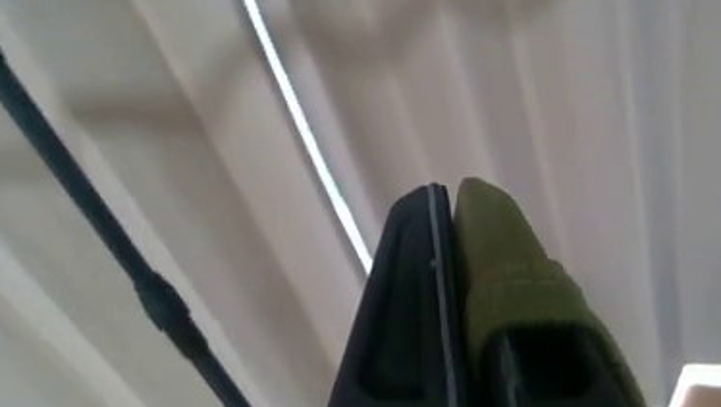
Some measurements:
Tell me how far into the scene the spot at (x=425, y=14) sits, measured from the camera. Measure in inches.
The depth is 26.5 in.
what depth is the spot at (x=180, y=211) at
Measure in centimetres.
77.9 cm or so.
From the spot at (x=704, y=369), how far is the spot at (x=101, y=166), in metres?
They're about 1.086 m apart.
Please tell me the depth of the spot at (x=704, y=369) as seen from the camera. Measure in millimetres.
The spot at (x=704, y=369) sits about 1137 mm away.
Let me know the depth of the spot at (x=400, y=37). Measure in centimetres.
Estimated at 71.2 cm.
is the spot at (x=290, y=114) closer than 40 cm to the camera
no
